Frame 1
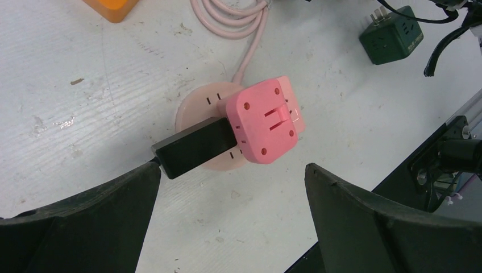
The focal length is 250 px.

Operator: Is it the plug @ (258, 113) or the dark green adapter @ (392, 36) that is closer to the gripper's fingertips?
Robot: The plug
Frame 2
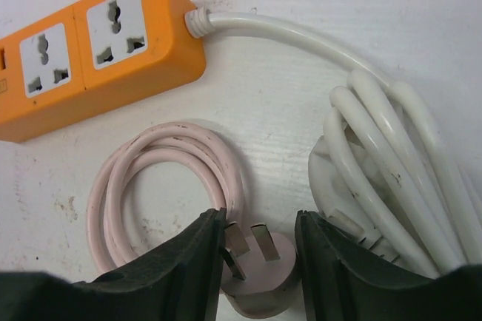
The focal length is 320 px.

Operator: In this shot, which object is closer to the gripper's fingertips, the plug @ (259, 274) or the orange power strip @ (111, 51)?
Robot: The plug
